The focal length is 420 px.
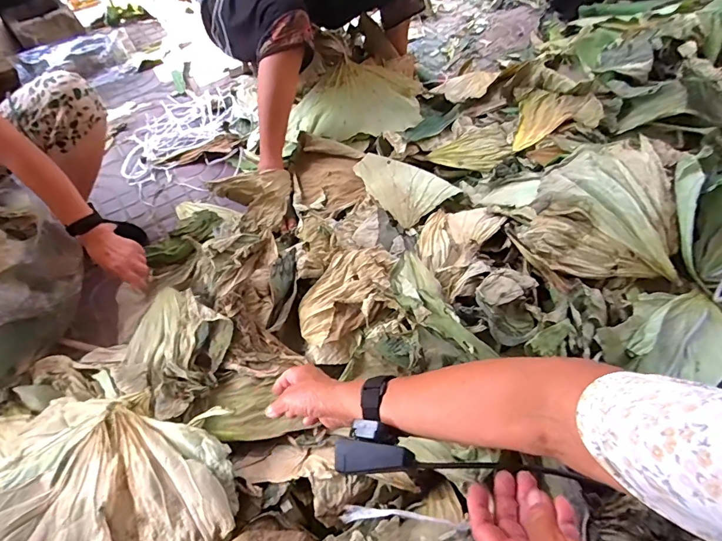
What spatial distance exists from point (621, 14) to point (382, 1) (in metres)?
0.741

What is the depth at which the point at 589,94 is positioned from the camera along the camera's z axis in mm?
980

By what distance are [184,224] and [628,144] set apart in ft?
3.230

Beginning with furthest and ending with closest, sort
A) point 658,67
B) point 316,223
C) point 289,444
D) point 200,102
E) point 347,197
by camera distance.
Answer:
point 200,102, point 658,67, point 347,197, point 316,223, point 289,444

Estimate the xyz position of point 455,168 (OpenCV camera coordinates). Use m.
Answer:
(0.234, -0.251, 1.024)

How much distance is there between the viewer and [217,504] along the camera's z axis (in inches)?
21.98

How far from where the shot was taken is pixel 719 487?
0.617 feet

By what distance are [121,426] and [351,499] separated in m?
0.362

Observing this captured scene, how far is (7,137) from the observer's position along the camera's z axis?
708mm

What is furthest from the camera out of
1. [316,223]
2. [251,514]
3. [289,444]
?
[316,223]

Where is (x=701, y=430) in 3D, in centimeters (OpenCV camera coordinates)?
(16.7, 7.9, 20.4)

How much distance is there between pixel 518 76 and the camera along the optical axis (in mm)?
1096

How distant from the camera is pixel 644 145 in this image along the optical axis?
0.823m

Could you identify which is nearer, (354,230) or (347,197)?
(354,230)

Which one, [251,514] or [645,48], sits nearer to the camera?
[251,514]

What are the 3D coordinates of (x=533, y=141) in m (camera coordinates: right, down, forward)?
(0.394, -0.295, 0.949)

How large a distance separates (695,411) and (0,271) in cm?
96.7

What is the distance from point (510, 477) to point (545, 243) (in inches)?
18.68

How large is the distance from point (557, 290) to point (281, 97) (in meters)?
0.734

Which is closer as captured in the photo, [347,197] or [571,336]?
[571,336]

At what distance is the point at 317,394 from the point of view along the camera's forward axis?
44.4 cm

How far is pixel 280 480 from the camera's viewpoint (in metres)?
0.609

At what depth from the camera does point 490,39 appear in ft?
5.012
